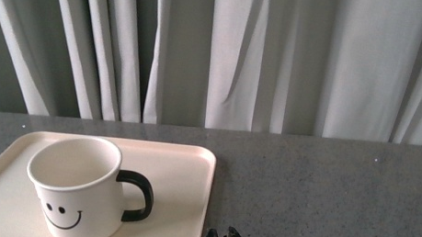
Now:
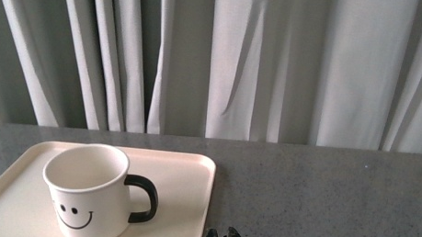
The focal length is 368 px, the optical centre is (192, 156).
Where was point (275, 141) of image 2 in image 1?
[279, 131]
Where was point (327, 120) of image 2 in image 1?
[335, 110]
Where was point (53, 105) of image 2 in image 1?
[44, 92]
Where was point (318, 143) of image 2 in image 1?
[325, 134]
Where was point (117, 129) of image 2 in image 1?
[111, 118]
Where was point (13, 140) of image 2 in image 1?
[1, 130]
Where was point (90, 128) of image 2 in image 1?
[83, 117]
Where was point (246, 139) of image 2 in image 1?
[249, 129]
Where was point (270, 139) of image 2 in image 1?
[274, 129]
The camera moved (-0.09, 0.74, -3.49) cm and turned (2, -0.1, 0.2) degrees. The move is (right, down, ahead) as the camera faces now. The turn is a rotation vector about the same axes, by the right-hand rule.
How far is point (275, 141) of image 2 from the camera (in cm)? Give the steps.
Same point in image 1: (279, 131)
Lens distortion: small
Without the rotation = (279, 131) rotated by (-2, 0.1, -0.2) degrees = (279, 144)
Parallax in x = 279 - 275 = 4 px, too small to triangulate
Depth ≈ 63.2 cm
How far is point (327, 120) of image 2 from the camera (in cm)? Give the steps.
Same point in image 1: (335, 110)
Lens distortion: small
Without the rotation = (335, 110) rotated by (-2, 0.1, -0.2) degrees = (335, 122)
Parallax in x = 335 - 327 = 8 px, too small to triangulate
Depth ≈ 59.4 cm
